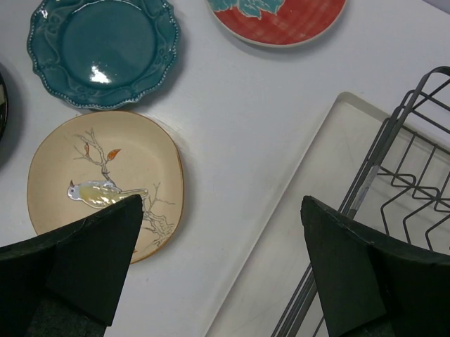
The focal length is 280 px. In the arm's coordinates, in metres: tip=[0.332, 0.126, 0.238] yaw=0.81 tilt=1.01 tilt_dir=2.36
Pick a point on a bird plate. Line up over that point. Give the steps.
Bird plate: pixel (105, 157)
Spot straight below the gripper: (223, 203)
Gap right in the picture ≈ -0.161 m
Gap up in the picture ≈ 0.061 m
Picture right, in the arm's axes = (cos(yaw), sin(yaw)) = (cos(0.81), sin(0.81)) = (0.689, 0.724)
Picture up, in the arm's axes = (-sin(yaw), cos(yaw)) = (-0.724, 0.689)
Move = gap right · picture right + gap up · picture up = -0.161 · (0.689, 0.724) + 0.061 · (-0.724, 0.689) = (-0.155, -0.075) m
New position = tip + move = (0.332, 0.126) + (-0.155, -0.075) = (0.177, 0.051) m
Length of the move = √((-0.155)² + (-0.075)²) = 0.172 m
Lined up before the move (within 0.02 m)? 0.172 ≥ 0.02, so no
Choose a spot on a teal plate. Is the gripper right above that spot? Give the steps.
Teal plate: pixel (100, 53)
Spot straight below the gripper: (223, 203)
Gap right in the picture ≈ -0.174 m
Gap up in the picture ≈ 0.209 m
Picture right, in the arm's axes = (cos(yaw), sin(yaw)) = (cos(0.81), sin(0.81)) = (0.689, 0.724)
Picture up, in the arm's axes = (-sin(yaw), cos(yaw)) = (-0.724, 0.689)
Move = gap right · picture right + gap up · picture up = -0.174 · (0.689, 0.724) + 0.209 · (-0.724, 0.689) = (-0.271, 0.018) m
New position = tip + move = (0.332, 0.126) + (-0.271, 0.018) = (0.061, 0.144) m
Length of the move = √((-0.271)² + 0.018²) = 0.272 m
Lined up (within 0.02 m)? 0.272 ≥ 0.02, so no
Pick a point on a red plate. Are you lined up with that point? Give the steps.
Red plate: pixel (288, 24)
Spot straight below the gripper: (223, 203)
Gap right in the picture ≈ 0.092 m
Gap up in the picture ≈ 0.254 m
Picture right, in the arm's axes = (cos(yaw), sin(yaw)) = (cos(0.81), sin(0.81)) = (0.689, 0.724)
Picture up, in the arm's axes = (-sin(yaw), cos(yaw)) = (-0.724, 0.689)
Move = gap right · picture right + gap up · picture up = 0.092 · (0.689, 0.724) + 0.254 · (-0.724, 0.689) = (-0.121, 0.242) m
New position = tip + move = (0.332, 0.126) + (-0.121, 0.242) = (0.211, 0.368) m
Length of the move = √((-0.121)² + 0.242²) = 0.271 m
Lined up (within 0.02 m)? 0.271 ≥ 0.02, so no
